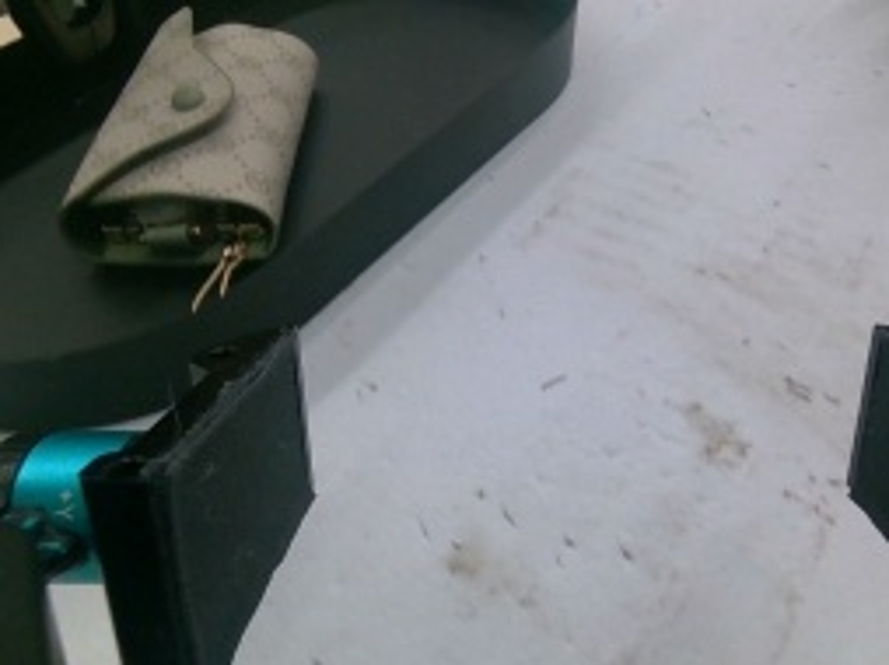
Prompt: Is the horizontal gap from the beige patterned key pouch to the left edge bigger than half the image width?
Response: no

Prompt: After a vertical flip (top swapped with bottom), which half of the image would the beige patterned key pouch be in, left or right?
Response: left

